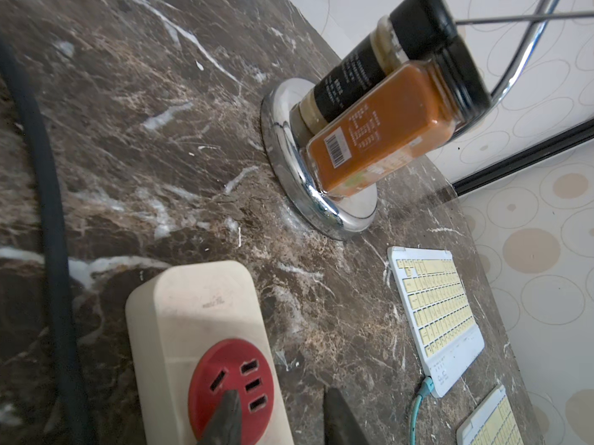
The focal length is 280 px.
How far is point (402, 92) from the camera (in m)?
0.163
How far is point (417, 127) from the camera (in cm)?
16.1
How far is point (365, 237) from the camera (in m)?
0.291
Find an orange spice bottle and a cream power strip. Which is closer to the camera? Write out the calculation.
Orange spice bottle: at (433, 95), depth ≈ 15.6 cm
Cream power strip: at (195, 322), depth ≈ 10.4 cm
Depths: 10.4 < 15.6
Closer: cream power strip
